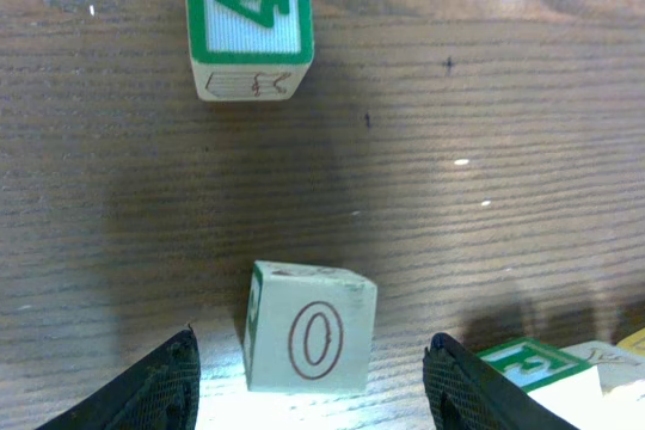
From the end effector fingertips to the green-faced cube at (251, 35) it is 7.8 centimeters.
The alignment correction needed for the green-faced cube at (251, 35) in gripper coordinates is 1.4 centimeters left and 7.0 centimeters up.
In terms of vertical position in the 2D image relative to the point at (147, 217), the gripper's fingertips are further down.
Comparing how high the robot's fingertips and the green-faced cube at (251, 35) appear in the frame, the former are lower.
